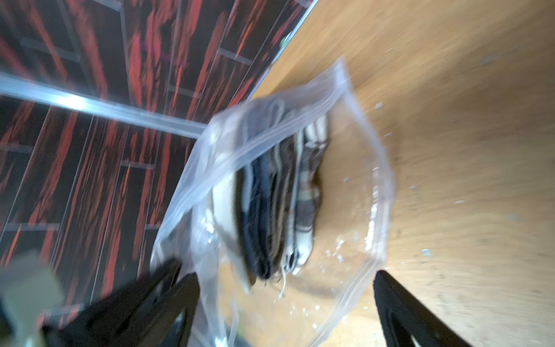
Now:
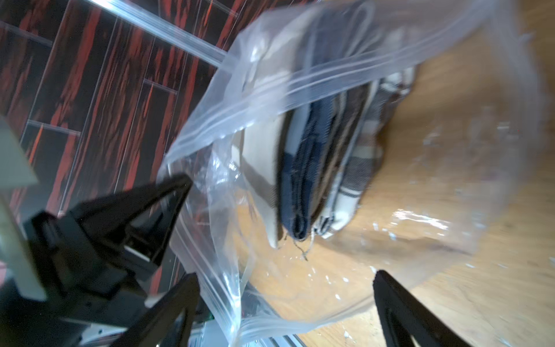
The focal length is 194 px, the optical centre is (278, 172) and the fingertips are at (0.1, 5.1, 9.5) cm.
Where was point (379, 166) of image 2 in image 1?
[319, 203]
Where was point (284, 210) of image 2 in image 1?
[250, 257]
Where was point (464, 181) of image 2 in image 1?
[371, 204]
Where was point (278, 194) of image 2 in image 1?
[242, 245]
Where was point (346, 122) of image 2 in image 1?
[285, 177]
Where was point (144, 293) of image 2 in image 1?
out of view
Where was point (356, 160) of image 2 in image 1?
[301, 202]
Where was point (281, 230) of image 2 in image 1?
[252, 275]
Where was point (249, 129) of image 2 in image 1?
[216, 194]
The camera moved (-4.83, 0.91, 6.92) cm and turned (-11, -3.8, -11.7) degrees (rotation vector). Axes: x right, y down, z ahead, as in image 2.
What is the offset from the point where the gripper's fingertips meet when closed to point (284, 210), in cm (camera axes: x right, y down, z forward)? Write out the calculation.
Match in image 1: (250, 257)
Lens distortion: small
Without the rotation = (250, 257) rotated by (11, 3.8, 11.7) degrees = (252, 210)
Disparity in x = 252 − 284 = -32 px
Pixels from centre = 252 − 278 = -26 px
Depth = (focal length × move right − pixels from centre × move ahead) ÷ disparity = (194 × (-4.83) − (-26) × 6.92) ÷ (-32) = (-937.02 − (-179.92)) ÷ (-32) = -757.1 ÷ (-32) = 23.7 cm
Right of the camera ≈ 0.7 cm
Down from the camera ≈ 4.3 cm
From the fingertips = (right, down, depth) − fingertips = (0.7, 4.3, 23.7) − (0.1, 5.1, 9.5) = (0.6, -0.8, 14.2) cm
Would the fingertips close on that exact spot? no
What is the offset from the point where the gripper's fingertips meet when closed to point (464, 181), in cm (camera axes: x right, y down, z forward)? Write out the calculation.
Match in image 1: (371, 204)
Lens distortion: small
Without the rotation = (371, 204) rotated by (11, 3.8, 11.7) degrees = (380, 187)
Disparity in x = 380 − 464 = -84 px
Pixels from centre = 380 − 278 = 102 px
Depth = (focal length × move right − pixels from centre × move ahead) ÷ disparity = (194 × (-4.83) − 102 × 6.92) ÷ (-84) = (-937.02 − 705.84) ÷ (-84) = -1642.86 ÷ (-84) = 19.6 cm
Right of the camera = (x − centre x) × depth ÷ focal length = (464 − 278) × 19.6 ÷ 194 = 18.8 cm
Down from the camera = (y − centre y) × depth ÷ focal length = (181 − 172) × 19.6 ÷ 194 = 0.9 cm
From the fingertips = (right, down, depth) − fingertips = (18.8, 0.9, 19.6) − (0.1, 5.1, 9.5) = (18.7, -4.2, 10.1) cm
Would the fingertips close on that exact spot? no
